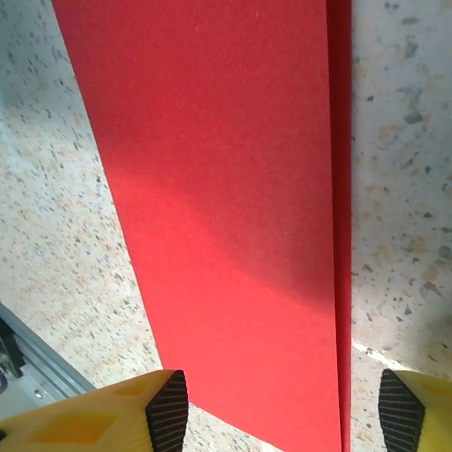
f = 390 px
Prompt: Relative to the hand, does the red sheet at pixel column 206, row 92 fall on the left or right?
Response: left

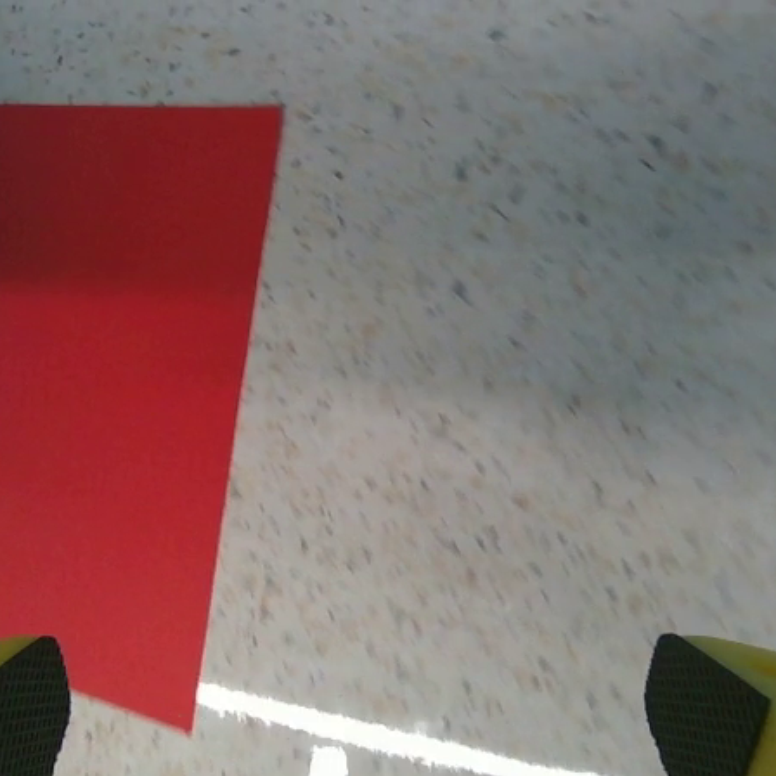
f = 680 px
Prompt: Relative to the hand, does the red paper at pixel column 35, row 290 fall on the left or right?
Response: left

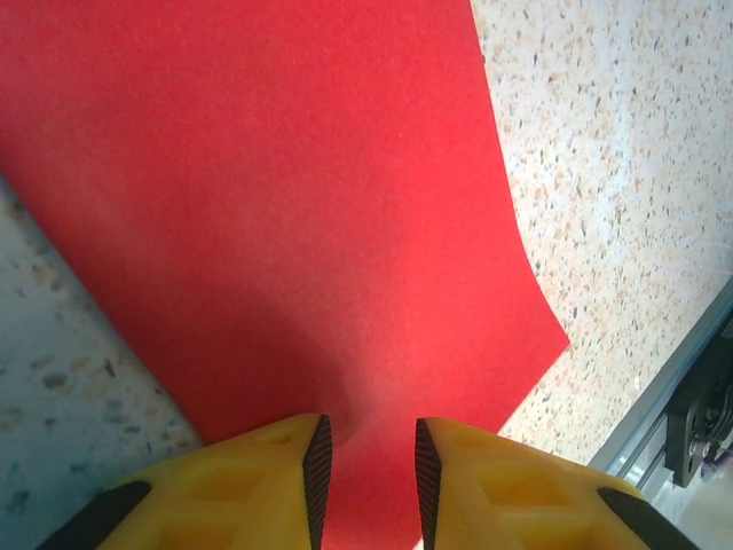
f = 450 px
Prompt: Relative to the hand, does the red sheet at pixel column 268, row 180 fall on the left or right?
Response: left

